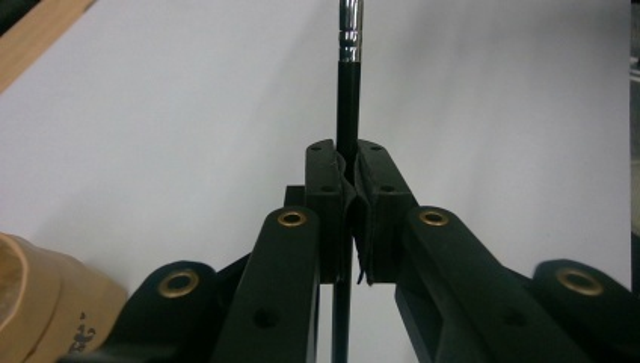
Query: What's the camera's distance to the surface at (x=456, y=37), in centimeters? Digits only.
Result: 29.5
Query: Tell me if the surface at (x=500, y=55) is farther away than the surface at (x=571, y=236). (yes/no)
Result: yes
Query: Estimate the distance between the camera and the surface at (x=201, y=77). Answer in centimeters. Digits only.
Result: 29.0
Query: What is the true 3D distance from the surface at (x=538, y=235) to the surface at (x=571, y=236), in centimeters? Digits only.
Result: 2.0
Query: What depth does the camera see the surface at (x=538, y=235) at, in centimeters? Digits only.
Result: 21.1
